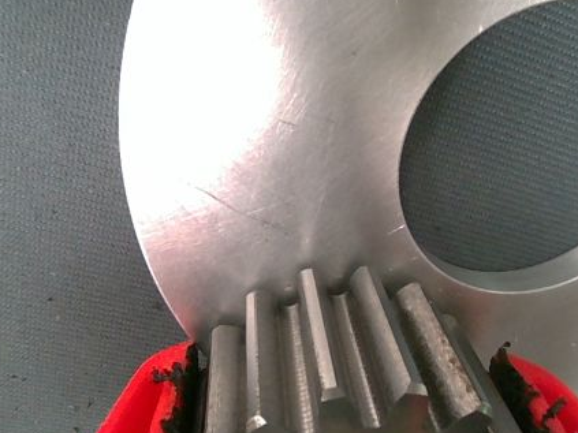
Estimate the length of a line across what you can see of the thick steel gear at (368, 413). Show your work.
True size: about 4.2 cm
Edges: (207, 413), (507, 413)
Size in pixels = 507 - 207 = 300 px
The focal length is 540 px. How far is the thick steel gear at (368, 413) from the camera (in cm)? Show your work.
Depth = focal length * true size / size in pixels = 540 * 4.2 / 300 = 7.6 cm
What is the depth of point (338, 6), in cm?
7.4
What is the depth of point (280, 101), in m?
0.08
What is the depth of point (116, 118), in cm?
8.5
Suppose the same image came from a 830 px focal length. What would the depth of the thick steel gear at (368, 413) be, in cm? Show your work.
Depth = focal length * true size / size in pixels = 830 * 4.2 / 300 = 11.6 cm
